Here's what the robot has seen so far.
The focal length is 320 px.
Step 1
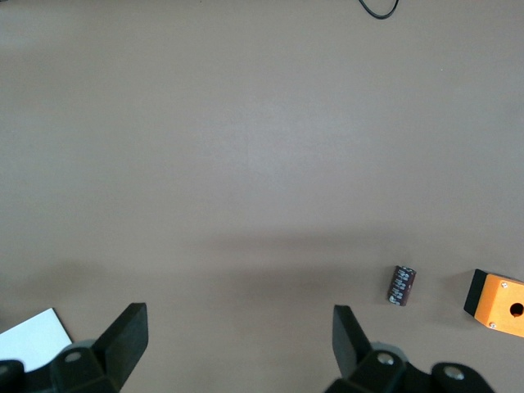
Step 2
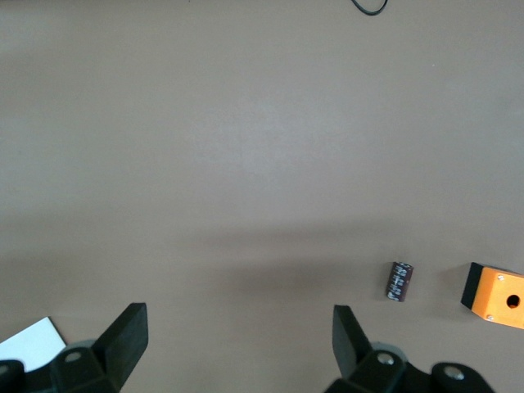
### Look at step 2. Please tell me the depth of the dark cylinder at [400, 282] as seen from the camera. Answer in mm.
It's about 525 millimetres away.

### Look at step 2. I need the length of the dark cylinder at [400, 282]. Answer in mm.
Roughly 65 millimetres at its longest.

